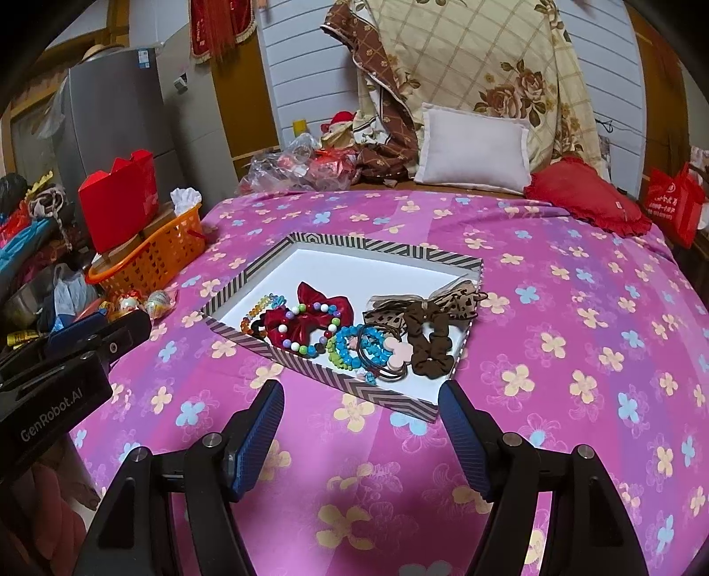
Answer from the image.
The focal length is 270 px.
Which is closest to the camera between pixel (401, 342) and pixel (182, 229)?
Pixel (401, 342)

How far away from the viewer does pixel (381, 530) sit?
0.159 m

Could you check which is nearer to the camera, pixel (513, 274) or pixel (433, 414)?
Pixel (433, 414)

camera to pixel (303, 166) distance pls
0.896 m

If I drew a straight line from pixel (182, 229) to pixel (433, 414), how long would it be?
0.601 m

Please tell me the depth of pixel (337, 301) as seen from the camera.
0.330 m

